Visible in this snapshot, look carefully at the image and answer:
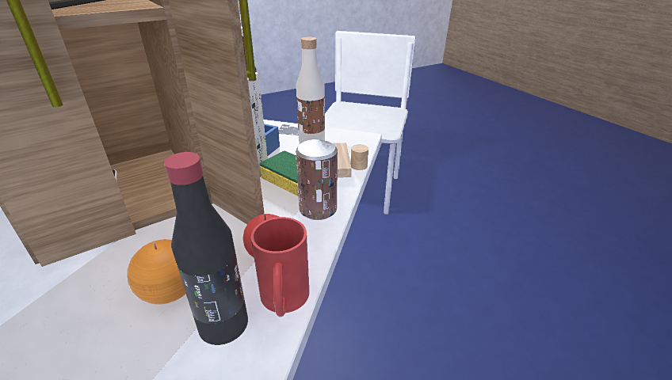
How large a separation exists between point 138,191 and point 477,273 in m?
1.49

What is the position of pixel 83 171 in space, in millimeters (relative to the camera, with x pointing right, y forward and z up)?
(-343, 512, 25)

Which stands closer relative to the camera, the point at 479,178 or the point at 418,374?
the point at 418,374

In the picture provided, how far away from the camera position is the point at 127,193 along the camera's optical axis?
2.206ft

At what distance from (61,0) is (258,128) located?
33.0cm

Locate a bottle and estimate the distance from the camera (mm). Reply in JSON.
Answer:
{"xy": [205, 255], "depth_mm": 365}

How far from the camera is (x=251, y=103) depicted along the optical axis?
0.66 meters

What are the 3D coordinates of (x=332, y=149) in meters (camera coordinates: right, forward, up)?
(-0.006, 0.588, 0.064)

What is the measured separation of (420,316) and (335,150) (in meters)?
1.15

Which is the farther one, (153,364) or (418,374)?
(418,374)

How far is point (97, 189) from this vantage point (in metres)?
0.53

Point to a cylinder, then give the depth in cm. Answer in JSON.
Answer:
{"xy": [359, 157], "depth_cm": 75.6}

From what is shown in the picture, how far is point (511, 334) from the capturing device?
4.766ft

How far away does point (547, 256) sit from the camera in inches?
71.18

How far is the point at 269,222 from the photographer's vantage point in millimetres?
472

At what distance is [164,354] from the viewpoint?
431mm

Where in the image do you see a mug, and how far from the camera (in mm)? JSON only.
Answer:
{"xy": [280, 262], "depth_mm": 429}

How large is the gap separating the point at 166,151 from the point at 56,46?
0.38 meters

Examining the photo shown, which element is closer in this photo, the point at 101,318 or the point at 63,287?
the point at 101,318

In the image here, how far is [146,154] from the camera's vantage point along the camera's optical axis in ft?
2.58
